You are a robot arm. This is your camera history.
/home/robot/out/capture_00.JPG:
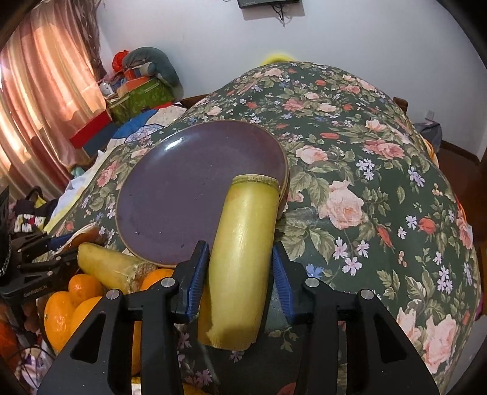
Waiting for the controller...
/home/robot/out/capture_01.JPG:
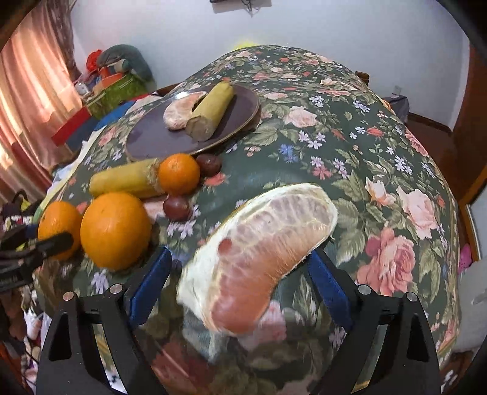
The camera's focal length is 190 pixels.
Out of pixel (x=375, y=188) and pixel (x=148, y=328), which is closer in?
Pixel (x=148, y=328)
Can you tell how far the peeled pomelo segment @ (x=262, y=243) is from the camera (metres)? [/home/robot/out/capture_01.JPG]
About 0.101 metres
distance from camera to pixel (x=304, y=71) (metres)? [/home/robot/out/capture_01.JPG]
About 0.357 metres
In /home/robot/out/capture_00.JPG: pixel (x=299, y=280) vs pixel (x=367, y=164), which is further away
Pixel (x=367, y=164)
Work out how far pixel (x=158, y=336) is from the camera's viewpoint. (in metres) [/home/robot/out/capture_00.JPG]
About 0.046 metres
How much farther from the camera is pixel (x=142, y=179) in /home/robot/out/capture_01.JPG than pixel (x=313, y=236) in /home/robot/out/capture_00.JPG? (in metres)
0.021 metres
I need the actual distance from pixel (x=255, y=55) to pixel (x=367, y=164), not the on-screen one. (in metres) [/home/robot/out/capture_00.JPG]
About 1.345 metres
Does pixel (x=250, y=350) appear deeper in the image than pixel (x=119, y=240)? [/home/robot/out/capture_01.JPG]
No
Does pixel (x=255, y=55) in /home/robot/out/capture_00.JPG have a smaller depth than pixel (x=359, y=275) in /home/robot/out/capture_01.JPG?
No
